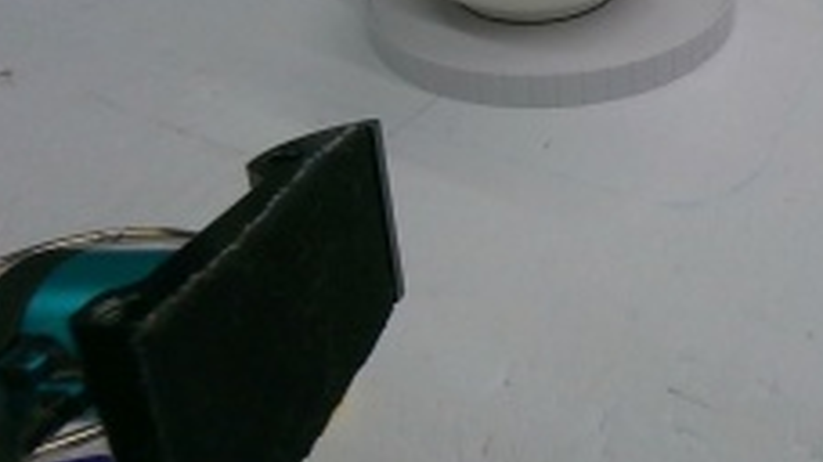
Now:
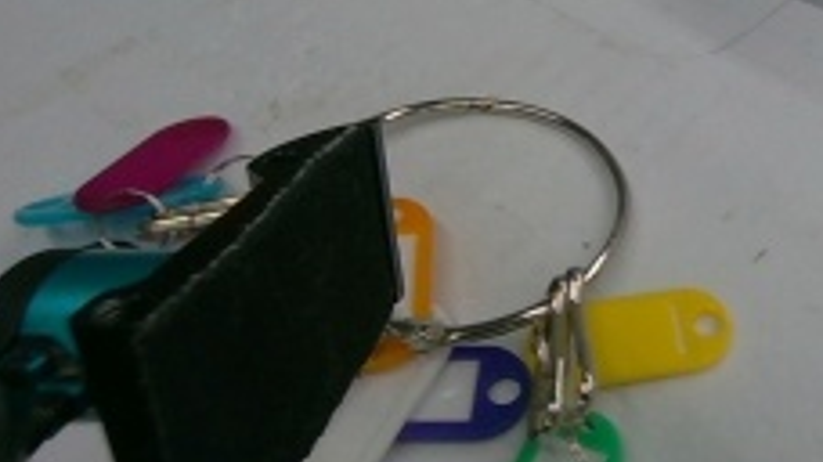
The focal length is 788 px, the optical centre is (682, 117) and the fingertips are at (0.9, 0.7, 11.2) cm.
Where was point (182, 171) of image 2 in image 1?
out of view
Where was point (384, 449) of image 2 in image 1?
out of view
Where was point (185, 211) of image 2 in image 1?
out of view
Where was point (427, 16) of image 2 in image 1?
[66, 163]
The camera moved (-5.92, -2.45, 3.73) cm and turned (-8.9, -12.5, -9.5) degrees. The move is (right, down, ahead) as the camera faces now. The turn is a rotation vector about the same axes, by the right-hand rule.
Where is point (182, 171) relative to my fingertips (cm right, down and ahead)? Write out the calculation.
In image 1: out of view, so can't triangulate
Depth by eye ≈ 20.6 cm
Right of the camera = (x - centre x) · depth / focal length = (182 - 682) · 20.6 / 788 = -13.1 cm
Down from the camera = (y - centre y) · depth / focal length = (171 - 117) · 20.6 / 788 = 1.4 cm
Offset = (right, down, depth) - fingertips = (-13.1, 1.4, 20.6) - (0.9, 0.7, 11.2) = (-14.0, 0.7, 9.4) cm
Is that point where the fingertips would close? no
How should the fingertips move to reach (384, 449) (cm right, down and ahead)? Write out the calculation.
In image 1: out of view, so can't triangulate
Depth by eye ≈ 16.2 cm
Right of the camera = (x - centre x) · depth / focal length = (384 - 682) · 16.2 / 788 = -6.1 cm
Down from the camera = (y - centre y) · depth / focal length = (449 - 117) · 16.2 / 788 = 6.8 cm
Offset = (right, down, depth) - fingertips = (-6.1, 6.8, 16.2) - (0.9, 0.7, 11.2) = (-7.0, 6.1, 5.0) cm
Is that point where the fingertips would close? no
